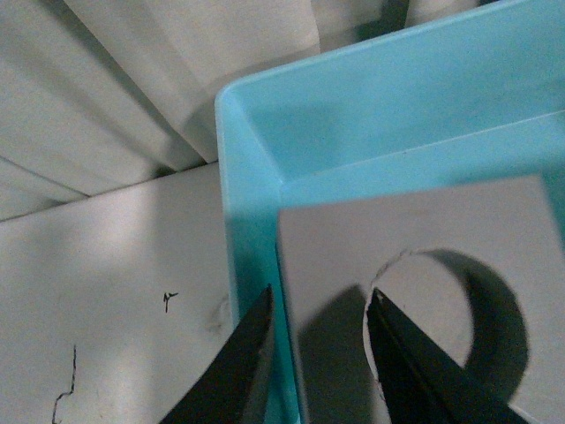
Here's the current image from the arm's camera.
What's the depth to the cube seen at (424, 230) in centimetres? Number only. 11.1
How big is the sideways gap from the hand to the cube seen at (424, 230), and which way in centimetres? 3.6 to the right
